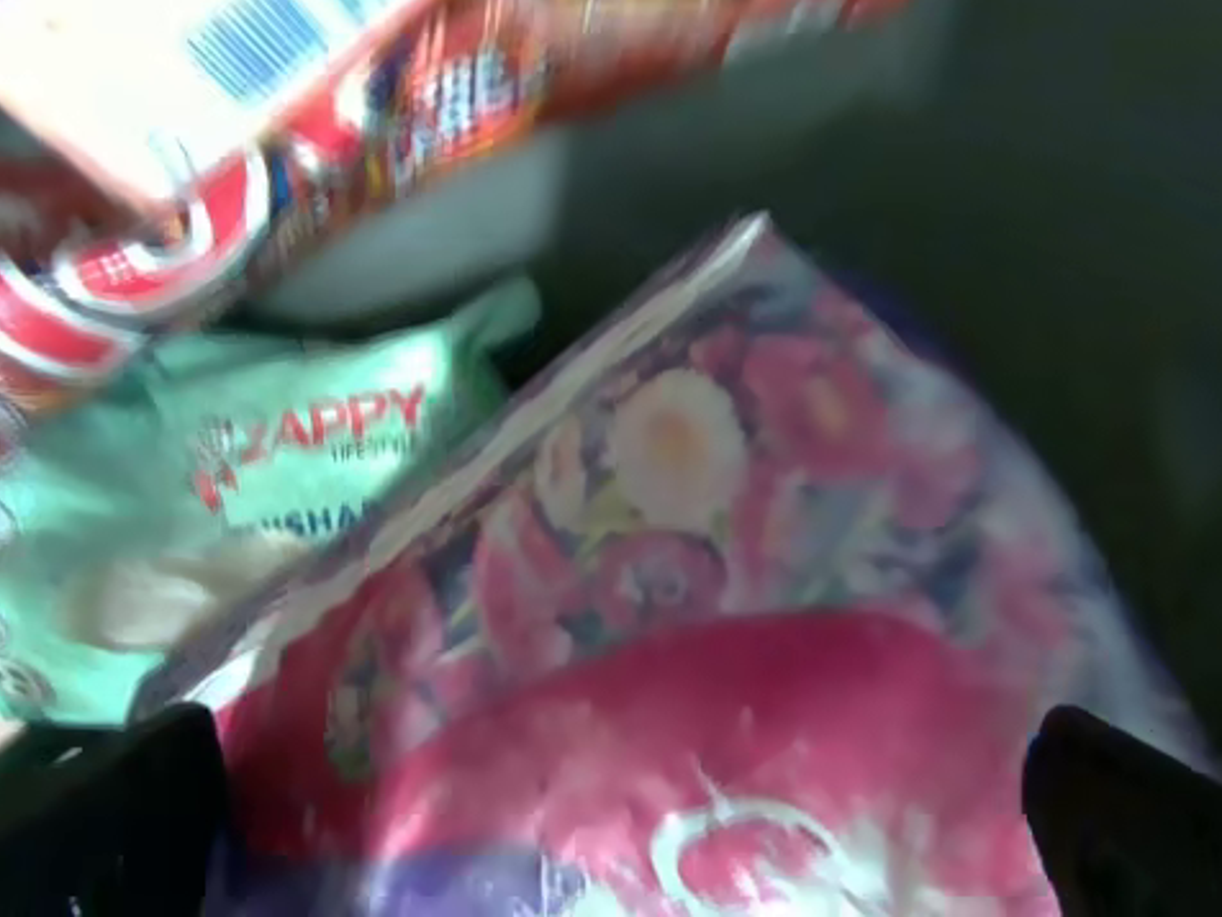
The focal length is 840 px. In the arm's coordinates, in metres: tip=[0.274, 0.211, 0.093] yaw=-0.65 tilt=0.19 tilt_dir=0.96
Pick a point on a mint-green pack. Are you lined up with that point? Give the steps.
Mint-green pack: at (60, 561)
Where the gripper would land: (611, 751)
Error right in the picture ≈ -0.089 m
Error up in the picture ≈ 0.005 m
Picture right, in the arm's axes = (cos(yaw), sin(yaw)) = (cos(-0.65), sin(-0.65)) = (0.796, -0.605)
Picture up, in the arm's axes = (-sin(yaw), cos(yaw)) = (0.605, 0.796)
Move = error right × picture right + error up × picture up = -0.089 × (0.796, -0.605) + 0.005 × (0.605, 0.796) = (-0.068, 0.058) m
Goal = tip + move = (0.274, 0.211) + (-0.068, 0.058) = (0.206, 0.269) m
Length of the move = √((-0.068)² + 0.058²) = 0.089 m
Lined up (within 0.02 m)? 0.089 ≥ 0.02, so no
